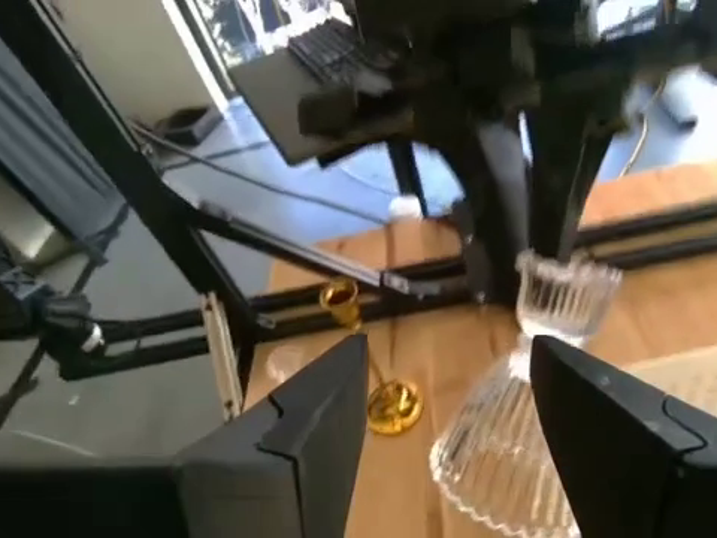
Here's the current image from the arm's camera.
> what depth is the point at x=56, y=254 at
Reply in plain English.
I'd say 111.7in.
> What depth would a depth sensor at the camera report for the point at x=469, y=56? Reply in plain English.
About 6.7in.
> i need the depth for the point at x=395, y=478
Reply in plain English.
I'd estimate 19.0in.
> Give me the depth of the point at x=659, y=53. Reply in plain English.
Depth: 5.5in.
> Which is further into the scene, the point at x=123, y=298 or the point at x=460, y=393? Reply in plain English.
The point at x=123, y=298.
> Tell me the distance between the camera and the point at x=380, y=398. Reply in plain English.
Depth: 21.3in.
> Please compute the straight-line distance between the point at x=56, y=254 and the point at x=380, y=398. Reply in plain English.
Roughly 112.3in.
